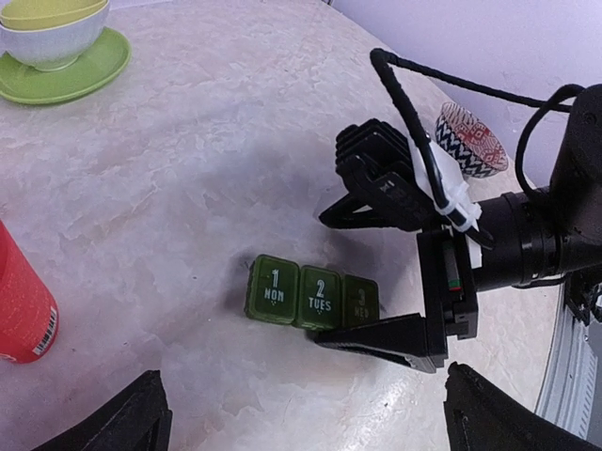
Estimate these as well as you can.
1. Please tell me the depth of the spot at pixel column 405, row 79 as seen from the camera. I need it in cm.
52.3 centimeters
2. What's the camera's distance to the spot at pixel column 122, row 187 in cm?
21.6 centimeters
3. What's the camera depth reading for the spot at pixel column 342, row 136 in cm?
14.3 centimeters
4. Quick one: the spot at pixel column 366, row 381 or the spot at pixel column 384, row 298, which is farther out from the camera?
The spot at pixel column 384, row 298
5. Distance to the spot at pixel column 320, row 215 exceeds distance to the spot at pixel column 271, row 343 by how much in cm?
5.7 centimeters
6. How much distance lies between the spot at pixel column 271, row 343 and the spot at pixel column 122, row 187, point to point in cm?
15.1 centimeters
